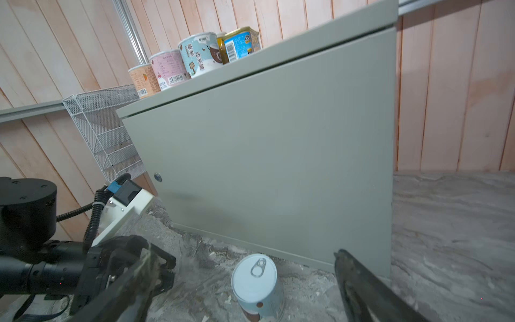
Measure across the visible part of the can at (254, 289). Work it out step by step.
Real size ≈ 6.6 cm
Endpoints: (235, 297), (277, 282)
Size in pixels = √((277 − 235)² + (297 − 282)²) = 45 px
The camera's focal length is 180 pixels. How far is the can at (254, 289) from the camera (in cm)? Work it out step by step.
Distance from the camera = focal length × real size / size in pixels = 180 × 6.6 / 45 = 26.4 cm
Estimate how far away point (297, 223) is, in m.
0.31
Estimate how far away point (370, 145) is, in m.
0.20
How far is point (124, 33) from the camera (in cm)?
77.0
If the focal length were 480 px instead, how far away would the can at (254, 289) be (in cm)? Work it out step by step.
Distance from the camera = focal length × real size / size in pixels = 480 × 6.6 / 45 = 70.4 cm
